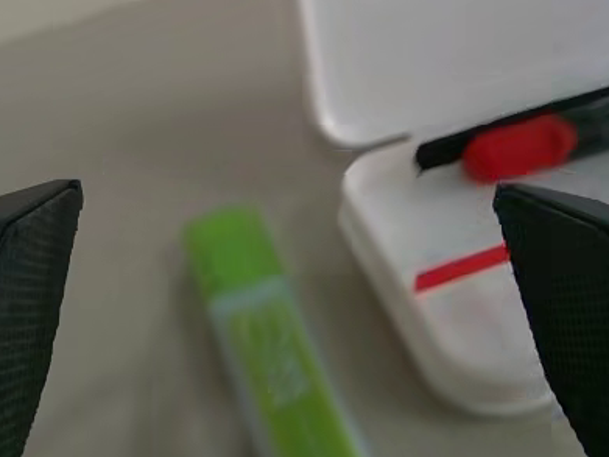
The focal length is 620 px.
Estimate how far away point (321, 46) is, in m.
0.201
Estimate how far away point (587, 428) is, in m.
0.077
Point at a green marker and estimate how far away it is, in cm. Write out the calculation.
Pixel: (284, 375)
Edge pixels: (239, 397), (319, 361)
Size in pixels = √((319 - 239)² + (397 - 361)²) = 88 px
Actual size ≈ 2.1 cm
Distance from the camera = focal length × actual size / size in pixels = 620 × 2.1 / 88 = 14.8 cm
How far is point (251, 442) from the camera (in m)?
0.153
